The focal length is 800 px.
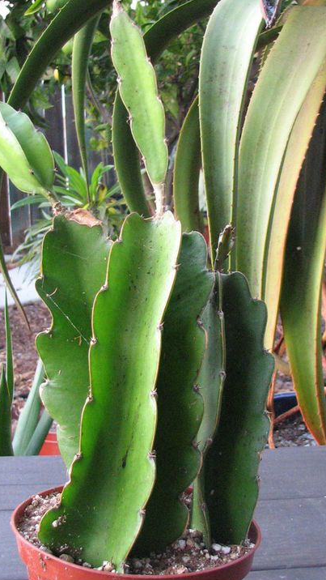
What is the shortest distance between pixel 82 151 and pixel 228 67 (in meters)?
0.64

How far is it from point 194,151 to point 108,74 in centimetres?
121

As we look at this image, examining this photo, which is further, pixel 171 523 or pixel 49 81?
pixel 49 81

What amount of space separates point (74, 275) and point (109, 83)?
88.1 inches

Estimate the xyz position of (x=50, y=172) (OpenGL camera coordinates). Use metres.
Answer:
(-0.09, 0.09, -0.62)

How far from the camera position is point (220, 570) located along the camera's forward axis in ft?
1.86

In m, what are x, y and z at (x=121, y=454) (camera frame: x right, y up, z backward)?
(-0.03, -0.12, -0.58)

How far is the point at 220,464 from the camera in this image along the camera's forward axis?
0.65 m

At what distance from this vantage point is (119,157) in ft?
4.53

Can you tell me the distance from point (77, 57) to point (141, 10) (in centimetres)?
134

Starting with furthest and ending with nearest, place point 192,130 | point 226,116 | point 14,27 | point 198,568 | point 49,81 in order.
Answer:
point 49,81 > point 14,27 > point 192,130 > point 226,116 > point 198,568

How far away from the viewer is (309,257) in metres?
1.26

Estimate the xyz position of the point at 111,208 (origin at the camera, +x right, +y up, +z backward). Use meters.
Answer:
(-0.22, 0.35, -3.51)

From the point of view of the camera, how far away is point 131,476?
572 mm

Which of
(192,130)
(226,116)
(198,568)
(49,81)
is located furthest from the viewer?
(49,81)

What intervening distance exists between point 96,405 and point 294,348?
681 mm

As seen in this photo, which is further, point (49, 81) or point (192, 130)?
point (49, 81)

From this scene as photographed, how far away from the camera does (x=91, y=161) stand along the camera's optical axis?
21.3ft

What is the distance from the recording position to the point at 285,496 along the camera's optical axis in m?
1.06

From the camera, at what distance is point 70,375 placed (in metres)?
0.62

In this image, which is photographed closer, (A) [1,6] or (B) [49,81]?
(A) [1,6]

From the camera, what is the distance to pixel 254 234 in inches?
39.3

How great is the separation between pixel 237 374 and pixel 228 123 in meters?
0.39
